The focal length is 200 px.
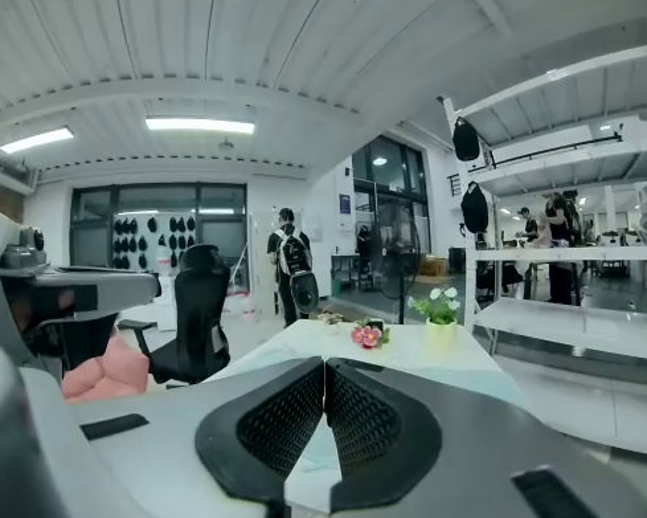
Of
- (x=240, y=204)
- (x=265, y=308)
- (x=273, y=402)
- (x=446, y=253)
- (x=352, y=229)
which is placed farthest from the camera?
(x=446, y=253)

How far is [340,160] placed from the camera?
312.6 cm

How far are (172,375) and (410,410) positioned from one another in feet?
4.388

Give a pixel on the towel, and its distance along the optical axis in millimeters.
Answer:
(483,384), 316 millimeters

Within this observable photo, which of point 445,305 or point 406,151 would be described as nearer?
point 445,305

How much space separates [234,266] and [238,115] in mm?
2547

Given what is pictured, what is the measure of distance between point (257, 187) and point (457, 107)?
554.2 cm

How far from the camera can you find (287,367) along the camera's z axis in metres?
0.092

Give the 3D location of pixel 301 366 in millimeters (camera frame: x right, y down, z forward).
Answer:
(-11, 54, 93)

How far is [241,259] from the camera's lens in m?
3.574

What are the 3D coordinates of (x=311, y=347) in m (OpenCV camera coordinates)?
(-0.038, 0.283, 0.605)

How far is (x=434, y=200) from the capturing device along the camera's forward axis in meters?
5.777

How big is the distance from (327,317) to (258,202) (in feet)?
11.162

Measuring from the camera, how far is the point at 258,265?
3186 mm

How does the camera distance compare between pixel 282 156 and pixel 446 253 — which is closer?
pixel 282 156

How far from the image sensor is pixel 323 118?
2.102 meters

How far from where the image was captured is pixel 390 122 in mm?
2079

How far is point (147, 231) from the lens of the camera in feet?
9.566
